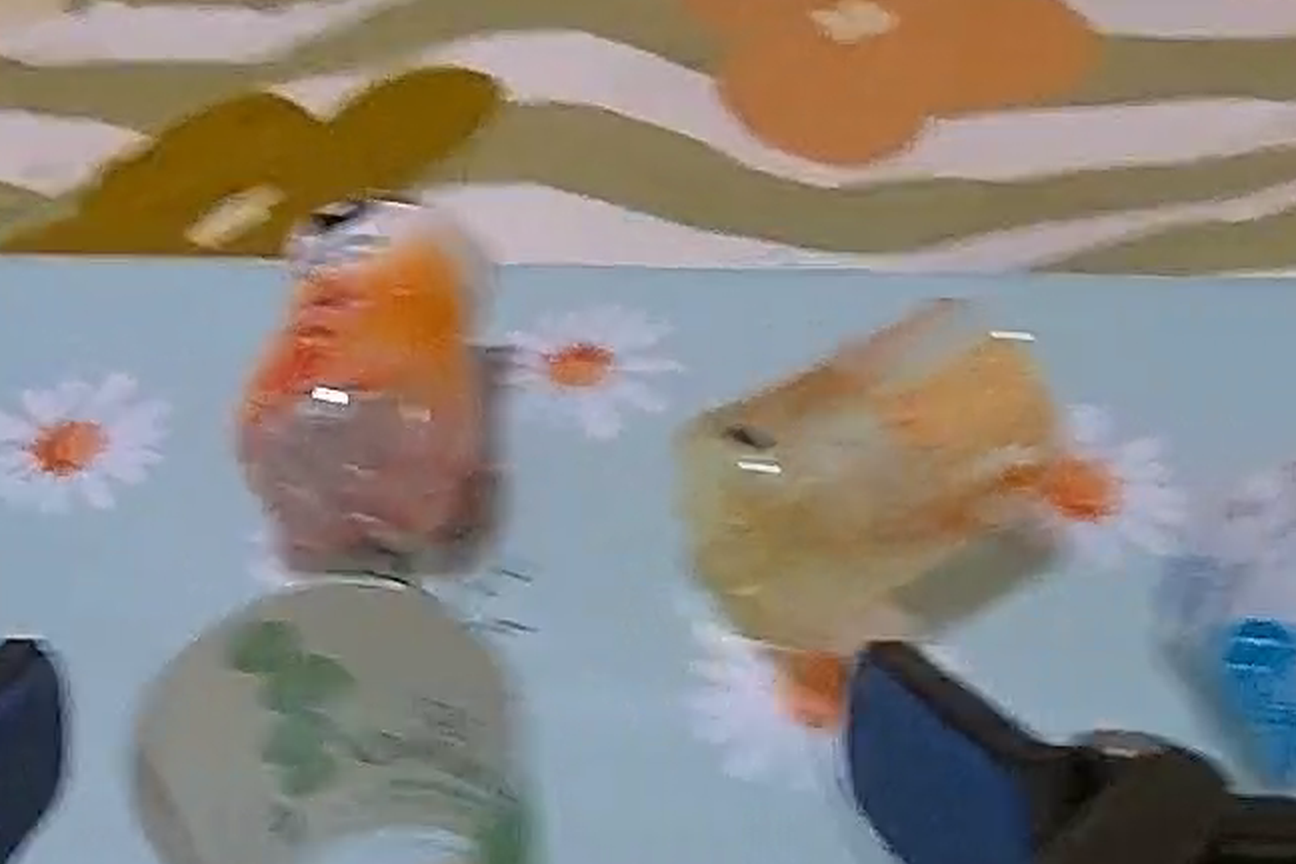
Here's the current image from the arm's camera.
To centre the orange bottle at (373, 385) in the photo, should the orange bottle at (373, 385) be slid right or left, as seen from the camera?

Right

Which side of the yellow bottle at (883, 461), right or left as the camera sees it, would you poke so that it slides closer to the orange bottle at (373, 385)?

Right

From the viewpoint of someone looking out from the camera, is the yellow bottle at (883, 461) on their left or right?

Right

